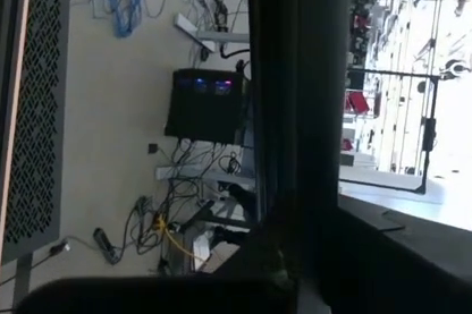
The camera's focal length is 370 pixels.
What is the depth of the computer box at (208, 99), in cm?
244.9
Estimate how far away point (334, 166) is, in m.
0.08
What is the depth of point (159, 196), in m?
2.49
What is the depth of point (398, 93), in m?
3.50
